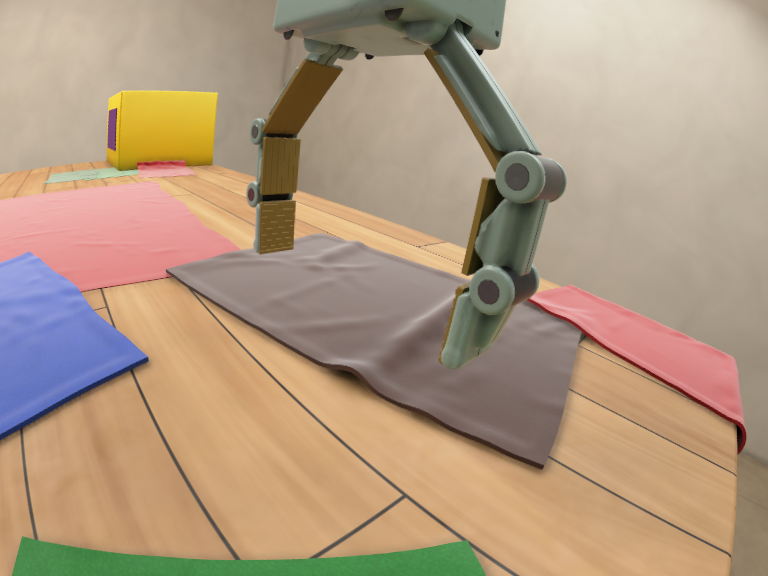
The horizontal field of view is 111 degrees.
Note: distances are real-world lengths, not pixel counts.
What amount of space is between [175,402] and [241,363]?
0.229 ft

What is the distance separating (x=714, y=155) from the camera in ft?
3.860

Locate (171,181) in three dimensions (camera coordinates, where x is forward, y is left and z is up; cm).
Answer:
(104.6, 64.3, 32.2)

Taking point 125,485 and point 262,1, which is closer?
point 125,485

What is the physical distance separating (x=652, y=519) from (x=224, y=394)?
1.032ft

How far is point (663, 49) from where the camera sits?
120.1cm

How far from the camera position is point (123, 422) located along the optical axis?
215 mm

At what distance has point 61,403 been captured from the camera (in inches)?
8.21

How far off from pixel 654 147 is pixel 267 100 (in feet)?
9.833

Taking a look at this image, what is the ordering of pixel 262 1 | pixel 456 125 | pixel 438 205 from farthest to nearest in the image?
1. pixel 262 1
2. pixel 438 205
3. pixel 456 125

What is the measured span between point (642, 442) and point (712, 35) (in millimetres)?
1852

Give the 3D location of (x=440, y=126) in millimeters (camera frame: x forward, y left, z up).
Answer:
(2143, -327, 936)

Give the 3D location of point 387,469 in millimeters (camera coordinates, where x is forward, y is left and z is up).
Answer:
(226, -2, -112)

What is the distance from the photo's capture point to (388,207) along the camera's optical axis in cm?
255.4

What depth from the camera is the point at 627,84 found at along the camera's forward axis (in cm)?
137.3

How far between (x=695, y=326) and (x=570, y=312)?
57.13 inches

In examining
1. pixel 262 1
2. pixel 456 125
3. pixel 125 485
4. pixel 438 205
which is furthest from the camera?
pixel 262 1

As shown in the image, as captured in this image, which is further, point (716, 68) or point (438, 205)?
point (438, 205)

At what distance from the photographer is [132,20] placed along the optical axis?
6.577 ft

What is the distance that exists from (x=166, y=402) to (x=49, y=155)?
3.001 m

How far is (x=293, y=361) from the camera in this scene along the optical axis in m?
0.321

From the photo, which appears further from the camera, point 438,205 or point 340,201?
point 340,201

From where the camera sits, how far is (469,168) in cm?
207.2
